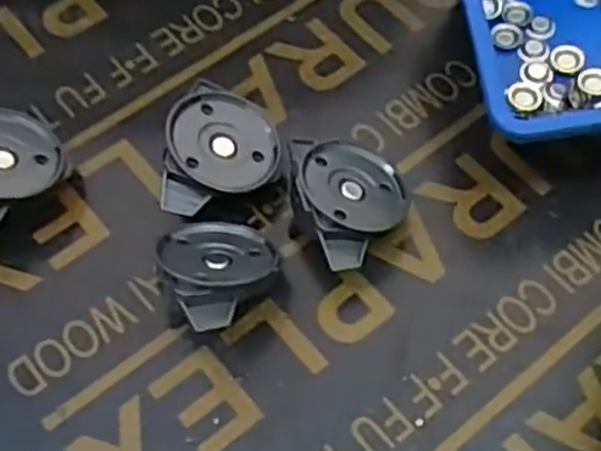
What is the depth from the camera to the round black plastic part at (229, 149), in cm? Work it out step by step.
Edges: (198, 81), (197, 214)
Real span across the view: about 5.2 cm
Span in pixels = sqrt((198 - 197)^2 + (214 - 81)^2) = 133 px
Focal length: about 750 px
Distance from the camera = focal length * real span / span in pixels = 750 * 5.2 / 133 = 29.3 cm
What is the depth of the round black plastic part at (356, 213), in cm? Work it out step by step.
Edges: (347, 141), (347, 271)
Real span across the view: about 4.9 cm
Span in pixels = 271 - 141 = 130 px
Distance from the camera = focal length * real span / span in pixels = 750 * 4.9 / 130 = 28.3 cm
